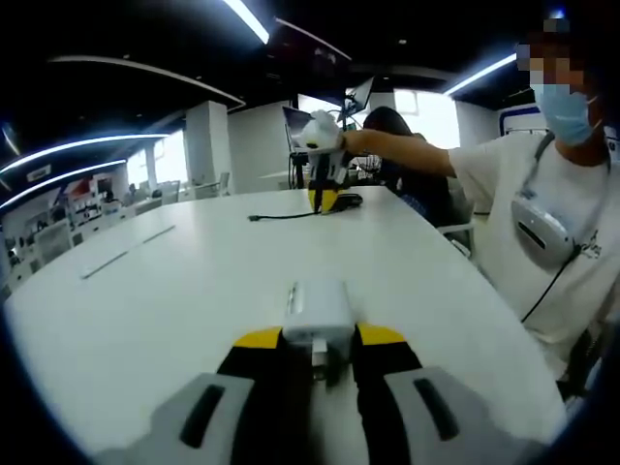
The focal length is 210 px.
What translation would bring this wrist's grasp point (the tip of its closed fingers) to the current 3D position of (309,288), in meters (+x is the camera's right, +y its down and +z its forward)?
(-0.001, -0.015, 0.000)

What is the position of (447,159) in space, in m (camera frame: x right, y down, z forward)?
(0.306, -0.167, 0.380)

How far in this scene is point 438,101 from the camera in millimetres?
3699

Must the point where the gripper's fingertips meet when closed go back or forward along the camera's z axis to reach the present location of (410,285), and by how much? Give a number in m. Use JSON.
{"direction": "forward", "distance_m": 0.040}

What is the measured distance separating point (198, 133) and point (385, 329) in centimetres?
488.5

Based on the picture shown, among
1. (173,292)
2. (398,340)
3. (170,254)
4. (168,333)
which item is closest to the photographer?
(398,340)

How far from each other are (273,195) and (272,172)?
4.271 meters

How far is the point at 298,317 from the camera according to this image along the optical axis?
0.100 meters

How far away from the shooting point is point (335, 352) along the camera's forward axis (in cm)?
9.5

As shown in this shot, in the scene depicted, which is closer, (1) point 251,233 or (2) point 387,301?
(2) point 387,301

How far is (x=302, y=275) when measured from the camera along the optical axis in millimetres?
200

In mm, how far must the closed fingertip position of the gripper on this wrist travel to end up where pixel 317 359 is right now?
43

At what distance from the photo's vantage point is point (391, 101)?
3982 millimetres

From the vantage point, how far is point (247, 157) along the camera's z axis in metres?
4.699

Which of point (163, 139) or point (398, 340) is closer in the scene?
point (398, 340)

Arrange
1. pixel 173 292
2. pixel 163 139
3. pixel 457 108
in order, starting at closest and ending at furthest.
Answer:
pixel 173 292
pixel 457 108
pixel 163 139

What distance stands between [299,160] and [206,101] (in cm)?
421.0

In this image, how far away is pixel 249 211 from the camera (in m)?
0.511

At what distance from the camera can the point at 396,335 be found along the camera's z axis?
89 mm

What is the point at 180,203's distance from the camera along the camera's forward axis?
892 millimetres

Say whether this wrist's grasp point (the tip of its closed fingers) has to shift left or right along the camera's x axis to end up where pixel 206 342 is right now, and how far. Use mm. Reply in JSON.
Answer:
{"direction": "left", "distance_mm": 75}

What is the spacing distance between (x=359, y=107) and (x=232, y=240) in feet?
5.135

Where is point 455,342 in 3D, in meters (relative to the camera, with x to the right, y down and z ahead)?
(0.091, 0.072, 0.094)

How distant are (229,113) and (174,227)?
17.858 feet

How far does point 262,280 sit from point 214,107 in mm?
4946

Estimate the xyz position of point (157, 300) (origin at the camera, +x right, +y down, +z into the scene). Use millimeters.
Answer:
(-165, 73, 158)

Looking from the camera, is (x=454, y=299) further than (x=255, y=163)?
No
